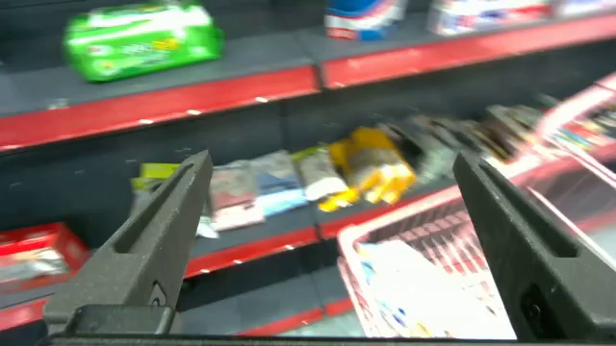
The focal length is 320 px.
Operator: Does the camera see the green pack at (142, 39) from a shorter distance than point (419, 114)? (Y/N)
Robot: Y
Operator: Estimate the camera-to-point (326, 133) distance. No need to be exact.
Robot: The range from the camera to point (326, 133) is 38 inches.
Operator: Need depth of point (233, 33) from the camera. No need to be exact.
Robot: Point (233, 33) is at a depth of 24 inches.
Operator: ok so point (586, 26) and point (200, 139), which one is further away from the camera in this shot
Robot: Between point (200, 139) and point (586, 26), the one that lies farther from the camera is point (200, 139).
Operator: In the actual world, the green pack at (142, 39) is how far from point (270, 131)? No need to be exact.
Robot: distance from the green pack at (142, 39) to point (270, 131) is roughly 19 inches
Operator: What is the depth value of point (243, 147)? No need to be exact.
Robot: The estimated depth of point (243, 147) from the camera is 37 inches.
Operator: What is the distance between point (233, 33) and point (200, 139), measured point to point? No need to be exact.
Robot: The real-world distance between point (233, 33) and point (200, 139) is approximately 15 inches.
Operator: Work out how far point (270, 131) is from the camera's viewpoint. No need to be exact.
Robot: Point (270, 131) lies at roughly 36 inches from the camera.
